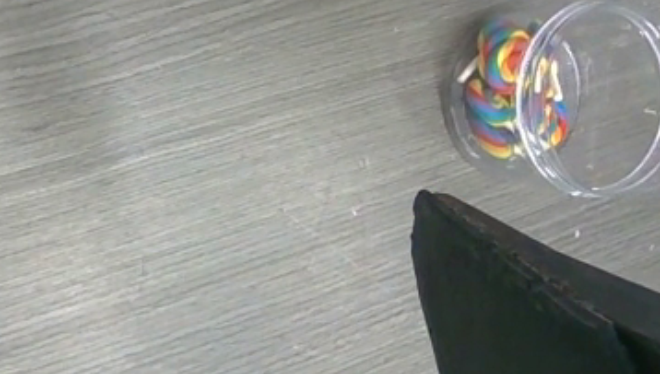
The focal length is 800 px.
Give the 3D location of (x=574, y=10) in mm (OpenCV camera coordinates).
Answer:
(119, -89, 415)

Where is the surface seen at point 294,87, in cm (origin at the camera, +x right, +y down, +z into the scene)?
(-1.7, -4.4, 35.4)

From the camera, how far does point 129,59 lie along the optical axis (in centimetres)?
31.9

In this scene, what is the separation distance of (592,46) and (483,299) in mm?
333

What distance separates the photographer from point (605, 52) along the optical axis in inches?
16.88

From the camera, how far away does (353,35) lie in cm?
36.3

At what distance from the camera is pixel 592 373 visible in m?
0.09

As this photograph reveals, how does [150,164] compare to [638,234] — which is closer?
[150,164]

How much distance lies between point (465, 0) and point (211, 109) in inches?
5.37

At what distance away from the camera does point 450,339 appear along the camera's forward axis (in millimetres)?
137

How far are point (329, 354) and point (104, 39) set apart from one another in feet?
0.58

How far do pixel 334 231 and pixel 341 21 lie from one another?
95 mm

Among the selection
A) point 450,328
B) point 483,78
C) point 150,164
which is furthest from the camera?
point 483,78

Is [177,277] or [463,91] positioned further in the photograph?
[463,91]

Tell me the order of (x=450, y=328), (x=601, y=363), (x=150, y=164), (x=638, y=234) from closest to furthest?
(x=601, y=363)
(x=450, y=328)
(x=150, y=164)
(x=638, y=234)

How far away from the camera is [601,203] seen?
44.0 centimetres

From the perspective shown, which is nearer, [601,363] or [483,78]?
[601,363]

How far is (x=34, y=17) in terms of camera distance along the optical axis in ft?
0.98

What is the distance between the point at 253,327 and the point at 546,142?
0.528ft

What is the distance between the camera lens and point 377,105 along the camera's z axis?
0.37 m

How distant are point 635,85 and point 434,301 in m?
0.33

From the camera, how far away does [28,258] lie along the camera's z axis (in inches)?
12.29

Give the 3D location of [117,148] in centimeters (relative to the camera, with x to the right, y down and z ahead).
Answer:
(-8.8, -1.6, 32.2)
